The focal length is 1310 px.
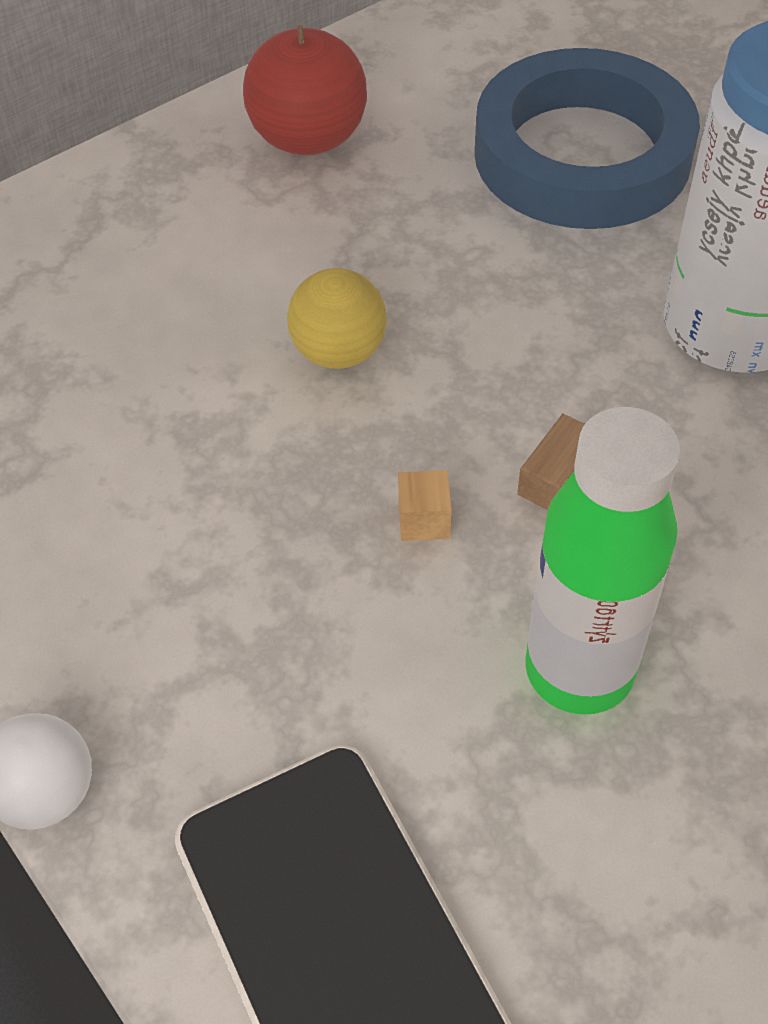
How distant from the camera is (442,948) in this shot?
43.3 centimetres

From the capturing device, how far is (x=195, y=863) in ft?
1.481

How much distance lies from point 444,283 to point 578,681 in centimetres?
23.0

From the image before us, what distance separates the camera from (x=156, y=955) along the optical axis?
44.2cm

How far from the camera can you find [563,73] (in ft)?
2.221

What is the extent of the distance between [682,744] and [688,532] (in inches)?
3.76

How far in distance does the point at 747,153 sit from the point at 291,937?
327 mm

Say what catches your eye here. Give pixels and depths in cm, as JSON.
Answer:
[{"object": "block", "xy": [550, 462], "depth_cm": 53.4}]

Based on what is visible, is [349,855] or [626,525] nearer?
[626,525]

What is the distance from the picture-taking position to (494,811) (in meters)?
0.469

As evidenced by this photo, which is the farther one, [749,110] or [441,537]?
[441,537]

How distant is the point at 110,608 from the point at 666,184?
334 mm

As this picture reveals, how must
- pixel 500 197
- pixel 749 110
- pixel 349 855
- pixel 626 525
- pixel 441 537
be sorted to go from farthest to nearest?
pixel 500 197, pixel 441 537, pixel 749 110, pixel 349 855, pixel 626 525

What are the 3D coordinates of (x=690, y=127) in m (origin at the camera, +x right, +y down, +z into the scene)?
(0.151, -0.190, 0.648)

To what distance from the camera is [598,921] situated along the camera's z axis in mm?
446

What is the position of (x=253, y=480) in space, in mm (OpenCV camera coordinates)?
(-55, -13, 556)

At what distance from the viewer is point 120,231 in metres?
0.646

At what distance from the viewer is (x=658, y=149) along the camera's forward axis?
638 millimetres
